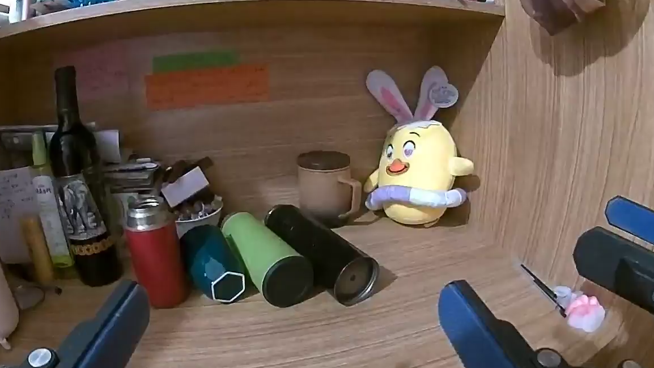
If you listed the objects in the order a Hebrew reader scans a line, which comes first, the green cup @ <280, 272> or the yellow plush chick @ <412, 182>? the yellow plush chick
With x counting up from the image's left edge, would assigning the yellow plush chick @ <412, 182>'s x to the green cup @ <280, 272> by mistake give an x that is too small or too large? too large
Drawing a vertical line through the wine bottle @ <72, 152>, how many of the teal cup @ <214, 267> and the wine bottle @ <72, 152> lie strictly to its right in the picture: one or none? one
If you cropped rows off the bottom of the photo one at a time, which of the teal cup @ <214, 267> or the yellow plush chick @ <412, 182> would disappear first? the teal cup
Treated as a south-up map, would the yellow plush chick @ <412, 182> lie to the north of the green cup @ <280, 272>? no
